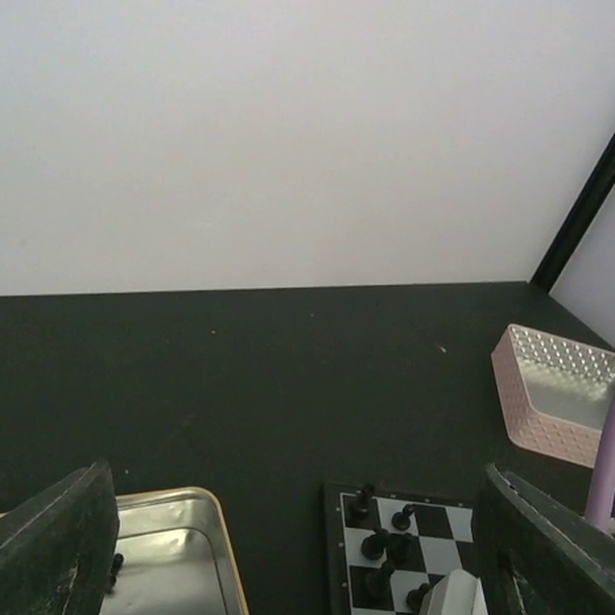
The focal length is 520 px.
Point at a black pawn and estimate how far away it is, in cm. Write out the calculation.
Location: (375, 544)
Opposite edges: (368, 557), (382, 528)
Span in pixels = √((382 - 368)² + (557 - 528)²) = 32 px
Physical span ≈ 2.4 cm
Depth = focal length × physical span / span in pixels = 520 × 2.4 / 32 = 39.0 cm
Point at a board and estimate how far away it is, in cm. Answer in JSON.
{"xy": [440, 528], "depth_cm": 43.2}
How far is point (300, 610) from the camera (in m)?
0.37
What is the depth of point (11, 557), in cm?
6.2
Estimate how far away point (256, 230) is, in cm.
67.1
